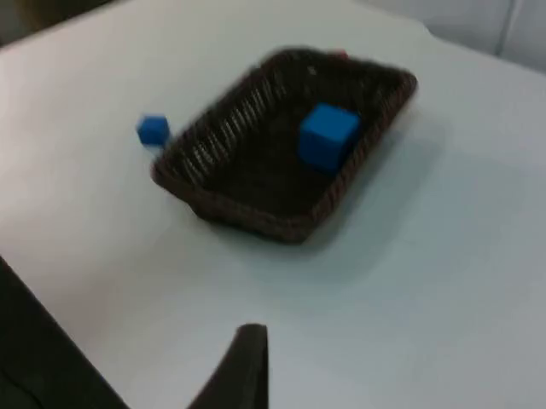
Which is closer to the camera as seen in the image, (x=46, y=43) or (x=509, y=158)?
(x=509, y=158)

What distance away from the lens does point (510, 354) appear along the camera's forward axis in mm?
421

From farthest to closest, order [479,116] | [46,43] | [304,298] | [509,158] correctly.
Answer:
[46,43] → [479,116] → [509,158] → [304,298]

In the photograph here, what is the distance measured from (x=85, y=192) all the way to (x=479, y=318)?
0.428 meters

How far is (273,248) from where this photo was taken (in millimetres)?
514

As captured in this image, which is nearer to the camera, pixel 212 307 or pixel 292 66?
pixel 212 307

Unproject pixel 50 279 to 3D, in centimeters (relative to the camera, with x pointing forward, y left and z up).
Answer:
(50.5, 21.3, -5.8)

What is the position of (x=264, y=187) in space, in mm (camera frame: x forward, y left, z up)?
(564, 8, 34)

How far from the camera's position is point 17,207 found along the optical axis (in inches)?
22.81

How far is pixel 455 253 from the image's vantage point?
0.496 m

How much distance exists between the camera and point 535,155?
1.929 feet

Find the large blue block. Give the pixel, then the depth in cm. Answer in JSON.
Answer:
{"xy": [328, 137], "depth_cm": 53.5}

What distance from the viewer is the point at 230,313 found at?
18.24 inches

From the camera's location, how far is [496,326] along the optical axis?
43.9 centimetres

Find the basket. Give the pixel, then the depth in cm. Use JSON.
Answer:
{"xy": [282, 146], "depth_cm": 61.4}

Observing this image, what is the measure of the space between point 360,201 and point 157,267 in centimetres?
22.1

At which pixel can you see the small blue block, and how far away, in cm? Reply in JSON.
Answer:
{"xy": [153, 129], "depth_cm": 62.8}

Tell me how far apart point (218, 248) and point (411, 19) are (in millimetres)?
545

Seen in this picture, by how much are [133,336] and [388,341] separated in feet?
0.716

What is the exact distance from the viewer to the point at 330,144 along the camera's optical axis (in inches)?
21.26
